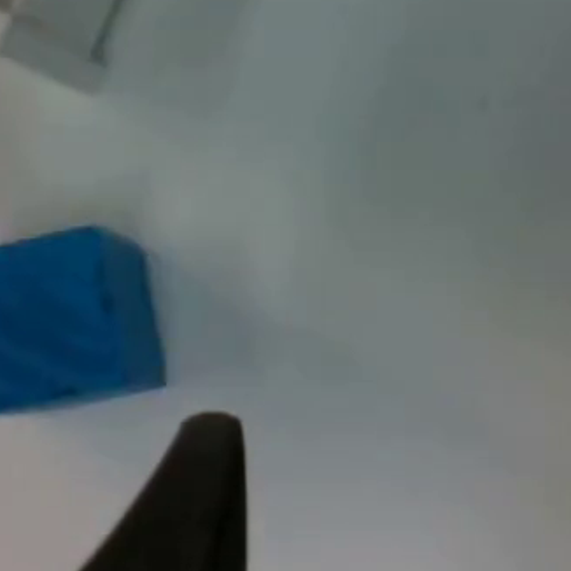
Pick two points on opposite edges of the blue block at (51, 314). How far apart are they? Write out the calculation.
True span: about 5.0 cm
Opposite edges: (38, 236), (66, 402)
Apparent span = sqrt((66 - 38)^2 + (402 - 236)^2) = 168 px
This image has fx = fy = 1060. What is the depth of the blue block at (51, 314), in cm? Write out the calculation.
Distance from the camera = focal length * true span / apparent span = 1060 * 5.0 / 168 = 31.5 cm
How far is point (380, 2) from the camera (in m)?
0.38
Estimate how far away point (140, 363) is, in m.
0.33
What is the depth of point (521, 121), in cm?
36.0
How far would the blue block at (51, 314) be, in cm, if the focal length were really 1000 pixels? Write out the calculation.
Distance from the camera = focal length * true span / apparent span = 1000 * 5.0 / 168 = 29.8 cm
